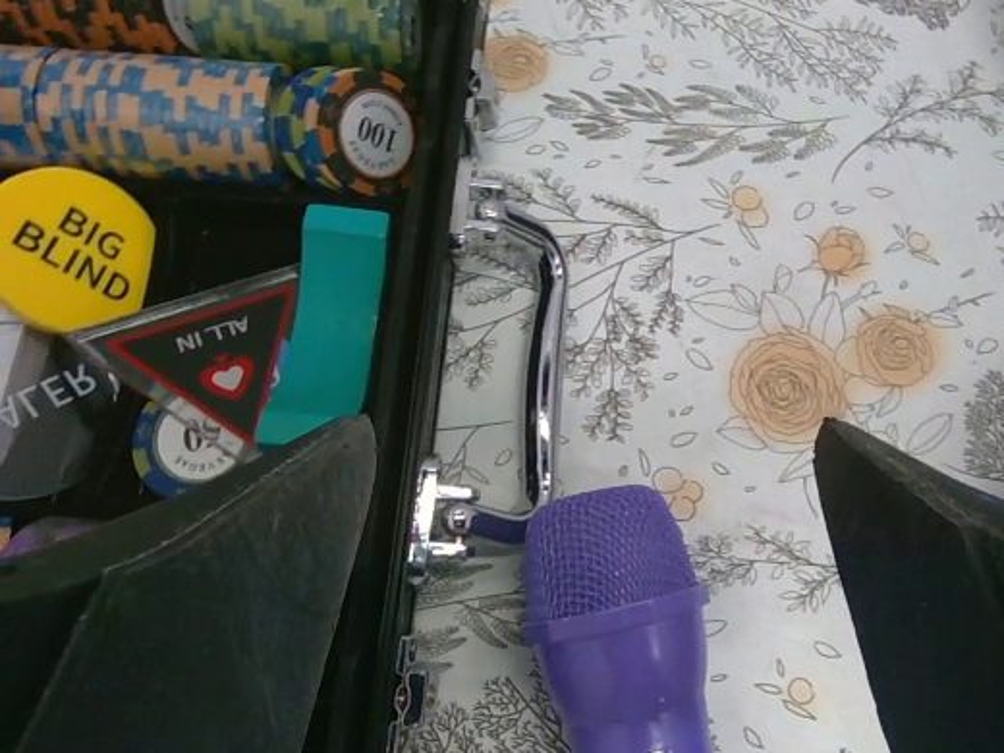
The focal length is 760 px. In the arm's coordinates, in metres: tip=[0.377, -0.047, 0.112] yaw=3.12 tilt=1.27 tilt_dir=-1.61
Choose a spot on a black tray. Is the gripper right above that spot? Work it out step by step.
Black tray: pixel (203, 219)
Where the gripper would land: (582, 490)
Error right in the picture ≈ -0.123 m
Error up in the picture ≈ 0.088 m
Picture right, in the arm's axes = (cos(yaw), sin(yaw)) = (cos(3.12), sin(3.12)) = (-1.000, 0.022)
Picture up, in the arm's axes = (-sin(yaw), cos(yaw)) = (-0.022, -1.000)
Move = error right × picture right + error up × picture up = -0.123 × (-1.000, 0.022) + 0.088 × (-0.022, -1.000) = (0.121, -0.091) m
Target = tip + move = (0.377, -0.047) + (0.121, -0.091) = (0.498, -0.138) m
Length of the move = √(0.121² + (-0.091)²) = 0.151 m
Lined up (within 0.02 m)? 0.151 ≥ 0.02, so no
